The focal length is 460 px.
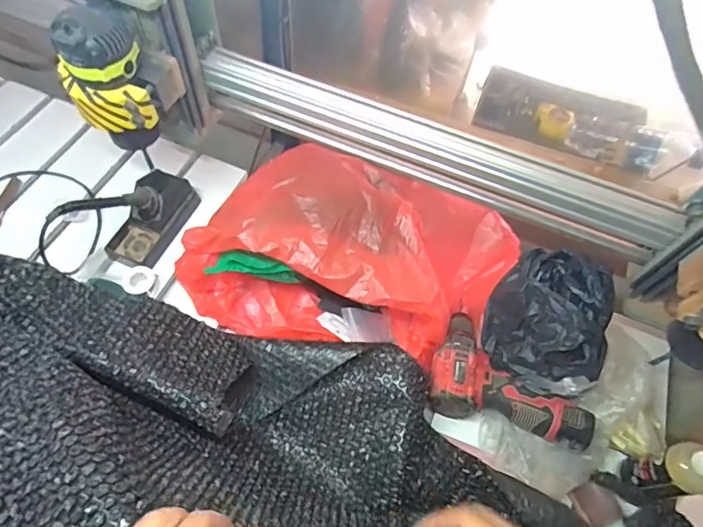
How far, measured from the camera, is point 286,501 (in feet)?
1.62

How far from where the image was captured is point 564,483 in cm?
54.2

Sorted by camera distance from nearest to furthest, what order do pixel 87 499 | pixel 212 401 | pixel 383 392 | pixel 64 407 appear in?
1. pixel 87 499
2. pixel 64 407
3. pixel 212 401
4. pixel 383 392

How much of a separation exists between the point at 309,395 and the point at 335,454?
3.00 inches

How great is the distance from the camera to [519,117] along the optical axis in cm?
95.0

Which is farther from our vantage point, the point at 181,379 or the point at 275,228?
the point at 275,228

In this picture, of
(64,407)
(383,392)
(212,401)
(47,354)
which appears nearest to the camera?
(64,407)

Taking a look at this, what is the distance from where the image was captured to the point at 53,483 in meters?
0.34

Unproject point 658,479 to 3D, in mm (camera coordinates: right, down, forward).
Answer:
(341, 240, 515)

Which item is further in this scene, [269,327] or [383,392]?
[269,327]

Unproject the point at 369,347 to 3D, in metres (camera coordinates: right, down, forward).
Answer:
(0.022, 0.104, 0.571)

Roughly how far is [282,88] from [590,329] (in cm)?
53.9

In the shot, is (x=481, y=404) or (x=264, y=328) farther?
(x=264, y=328)

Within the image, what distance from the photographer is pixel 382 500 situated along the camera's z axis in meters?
0.52

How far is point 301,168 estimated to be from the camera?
65.1 centimetres

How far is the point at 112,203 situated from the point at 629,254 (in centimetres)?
69.7

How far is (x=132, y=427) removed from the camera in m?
0.48

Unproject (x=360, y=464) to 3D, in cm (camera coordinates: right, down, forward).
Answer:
(1.1, 23.8, 54.7)

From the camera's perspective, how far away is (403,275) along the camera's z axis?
571 millimetres

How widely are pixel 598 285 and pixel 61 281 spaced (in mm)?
647

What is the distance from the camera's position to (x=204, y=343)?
56.4cm

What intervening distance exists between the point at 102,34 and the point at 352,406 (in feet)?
1.63

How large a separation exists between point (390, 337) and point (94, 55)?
0.48 meters
